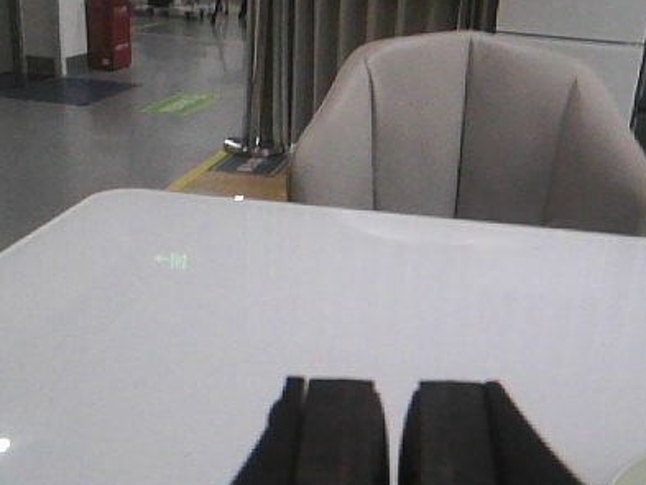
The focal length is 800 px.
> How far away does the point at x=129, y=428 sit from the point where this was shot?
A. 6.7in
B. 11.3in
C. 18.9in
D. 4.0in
C
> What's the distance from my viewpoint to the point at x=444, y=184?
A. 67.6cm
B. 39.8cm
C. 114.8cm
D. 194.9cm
C
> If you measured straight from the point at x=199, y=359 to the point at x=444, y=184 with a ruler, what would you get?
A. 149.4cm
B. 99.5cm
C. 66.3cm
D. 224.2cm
C
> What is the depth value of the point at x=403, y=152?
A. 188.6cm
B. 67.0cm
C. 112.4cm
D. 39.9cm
C
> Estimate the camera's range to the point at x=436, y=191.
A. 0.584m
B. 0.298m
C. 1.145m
C
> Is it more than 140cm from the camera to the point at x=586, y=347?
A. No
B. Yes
A
